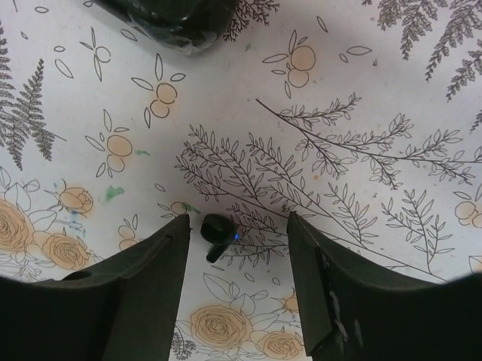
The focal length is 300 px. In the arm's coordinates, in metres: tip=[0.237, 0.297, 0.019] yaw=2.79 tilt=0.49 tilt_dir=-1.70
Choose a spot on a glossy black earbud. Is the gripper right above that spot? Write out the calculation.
Glossy black earbud: pixel (218, 229)
Going straight down, the gripper lands at: (239, 216)
Error right in the image ≈ -0.010 m
Error up in the image ≈ -0.005 m
Image right, in the arm's axes = (cos(yaw), sin(yaw)) = (cos(2.79), sin(2.79)) = (-0.939, 0.344)
Image up, in the arm's axes = (-sin(yaw), cos(yaw)) = (-0.344, -0.939)
Move = error right * image right + error up * image up = -0.010 * (-0.939, 0.344) + (-0.005) * (-0.344, -0.939) = (0.011, 0.001) m
Goal = tip + move = (0.237, 0.297) + (0.011, 0.001) = (0.248, 0.298) m
Distance to move = sqrt(0.011^2 + 0.001^2) = 0.011 m
Lined up (within 0.02 m)? 0.011 < 0.02, so yes
